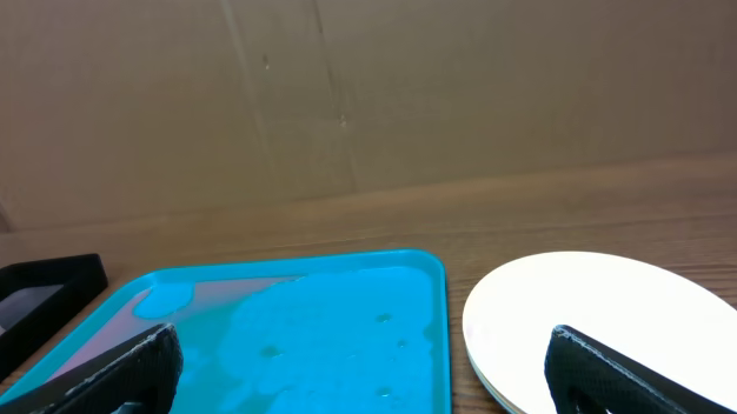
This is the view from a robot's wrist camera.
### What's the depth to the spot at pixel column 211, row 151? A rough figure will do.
27 in.

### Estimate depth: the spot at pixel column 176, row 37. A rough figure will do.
23 in.

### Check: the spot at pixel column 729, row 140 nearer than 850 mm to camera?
Yes.

